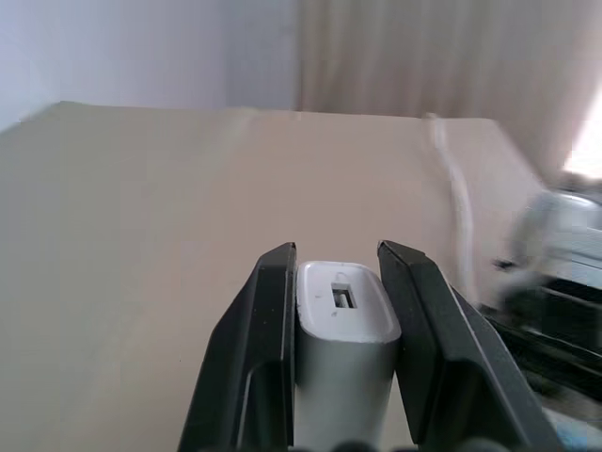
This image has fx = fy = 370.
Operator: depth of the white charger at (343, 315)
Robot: Around 7.7 centimetres
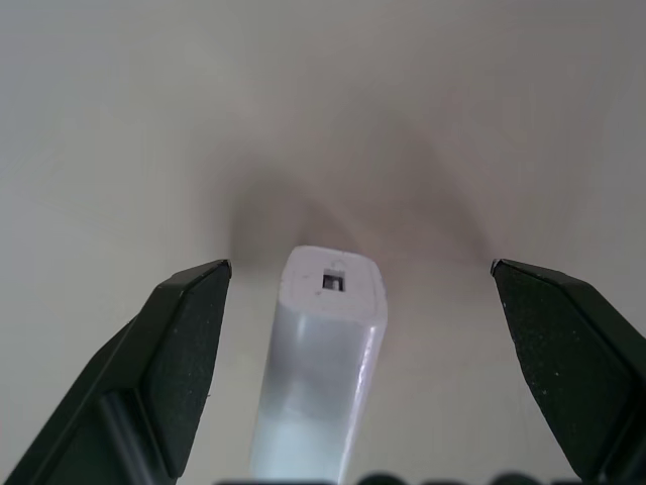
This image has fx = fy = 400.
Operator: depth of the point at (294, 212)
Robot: Around 10.8 centimetres
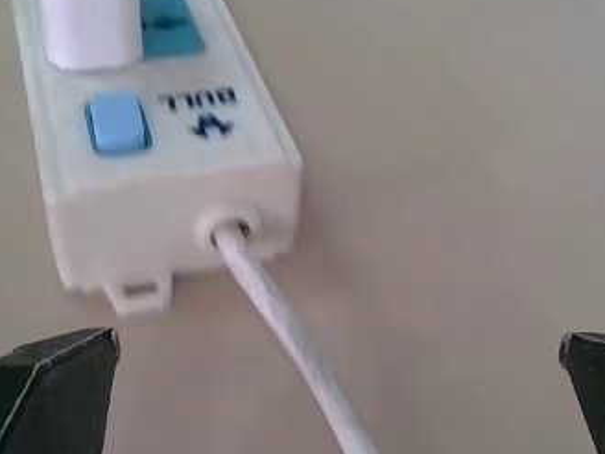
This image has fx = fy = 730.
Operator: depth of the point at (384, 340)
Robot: Around 18.8 centimetres
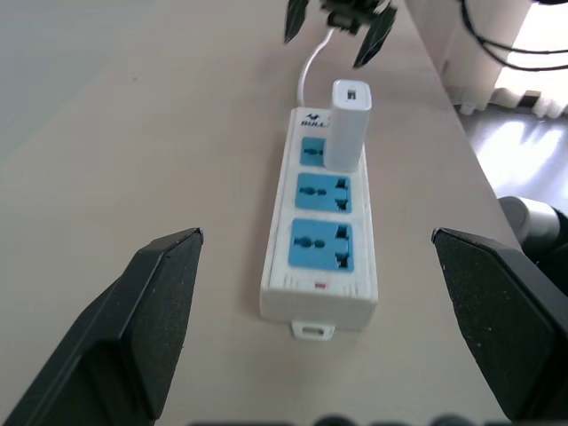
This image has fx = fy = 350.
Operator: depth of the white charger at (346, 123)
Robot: Around 19.8 centimetres
